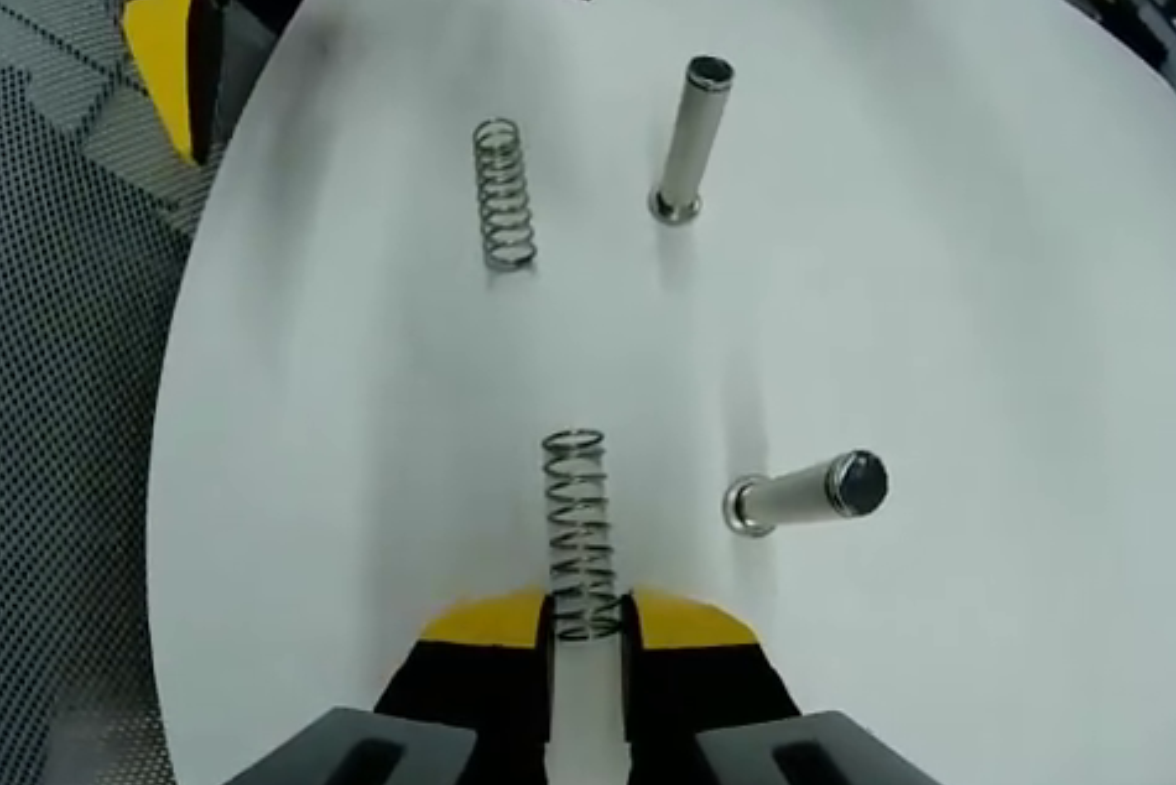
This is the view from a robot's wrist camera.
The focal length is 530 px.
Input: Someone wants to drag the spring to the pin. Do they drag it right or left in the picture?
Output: right
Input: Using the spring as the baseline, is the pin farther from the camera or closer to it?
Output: closer
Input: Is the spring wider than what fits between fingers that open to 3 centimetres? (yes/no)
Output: no
